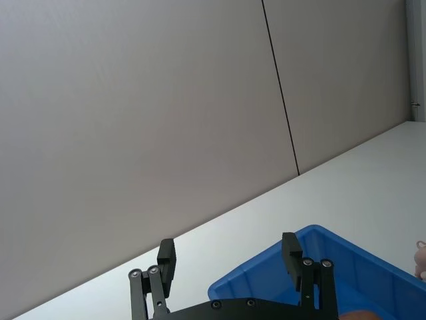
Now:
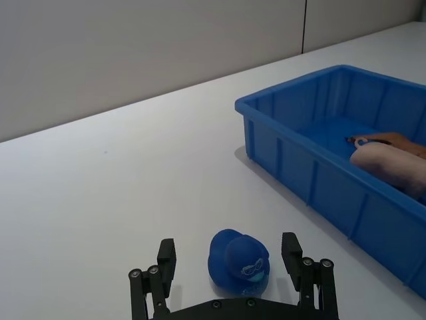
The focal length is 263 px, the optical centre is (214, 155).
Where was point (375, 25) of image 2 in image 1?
[368, 131]
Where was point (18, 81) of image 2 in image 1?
[42, 258]
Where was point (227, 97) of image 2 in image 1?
[223, 242]
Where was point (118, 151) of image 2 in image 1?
out of view
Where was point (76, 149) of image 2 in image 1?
out of view
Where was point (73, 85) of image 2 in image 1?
[87, 250]
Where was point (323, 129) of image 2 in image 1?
hidden
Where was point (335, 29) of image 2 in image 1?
[327, 145]
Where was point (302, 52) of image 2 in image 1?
[298, 173]
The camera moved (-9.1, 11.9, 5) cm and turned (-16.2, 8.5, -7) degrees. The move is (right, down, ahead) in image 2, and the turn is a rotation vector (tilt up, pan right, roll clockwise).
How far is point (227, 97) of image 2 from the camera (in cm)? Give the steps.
Match in image 1: (223, 242)
Lens distortion: small
With the camera's turn undone = (223, 242) rotated by (16.2, -8.5, 7) degrees = (178, 163)
Disparity in y = 163 - 97 = 66 px
Pixels from centre = 163 - 155 = 8 px
Depth = (focal length * move down - pixels from centre * move ahead) / disparity = (263 * 11.9 - 8 * 5) / 66 = (3129.7 - 40) / 66 = 3089.7 / 66 = 46.8 cm
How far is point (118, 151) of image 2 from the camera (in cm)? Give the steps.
Match in image 1: out of view, so can't triangulate
Depth ≈ 34.5 cm
